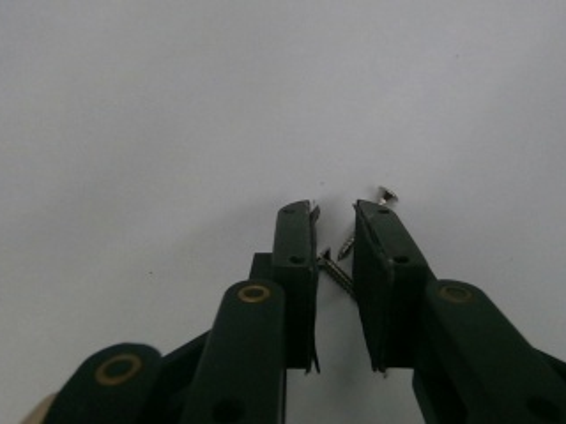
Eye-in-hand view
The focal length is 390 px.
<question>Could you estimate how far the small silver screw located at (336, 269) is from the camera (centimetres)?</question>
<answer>Roughly 11.1 cm.</answer>
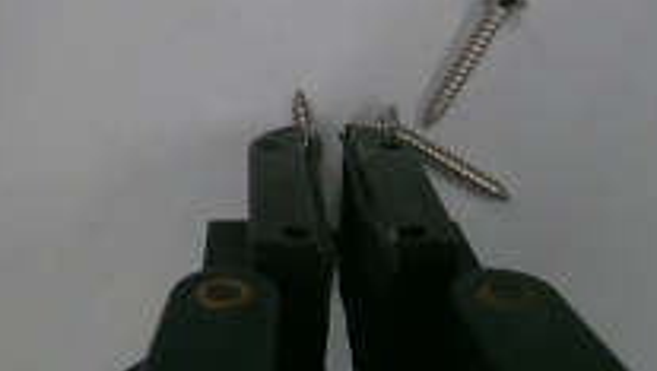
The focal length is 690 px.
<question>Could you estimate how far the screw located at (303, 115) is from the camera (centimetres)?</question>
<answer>Roughly 11.1 cm.</answer>
